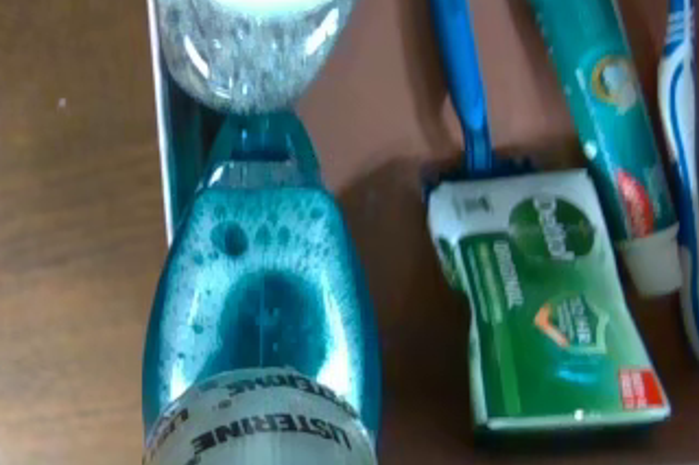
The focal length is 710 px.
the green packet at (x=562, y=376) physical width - 5 cm
